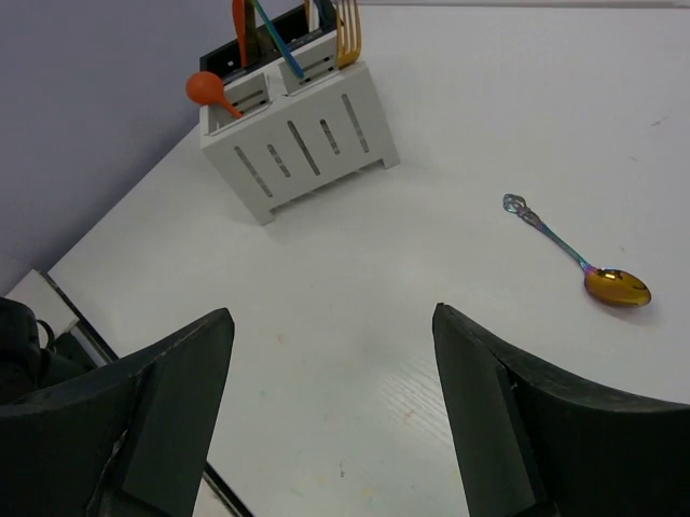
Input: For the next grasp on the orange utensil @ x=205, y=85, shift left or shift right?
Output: Left
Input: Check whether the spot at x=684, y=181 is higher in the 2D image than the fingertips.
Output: Yes
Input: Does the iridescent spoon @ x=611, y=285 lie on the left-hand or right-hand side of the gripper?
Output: Right
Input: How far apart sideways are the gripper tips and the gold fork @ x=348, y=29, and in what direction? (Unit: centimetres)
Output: Right by 0.8 centimeters
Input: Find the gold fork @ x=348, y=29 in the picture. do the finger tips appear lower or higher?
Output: Lower
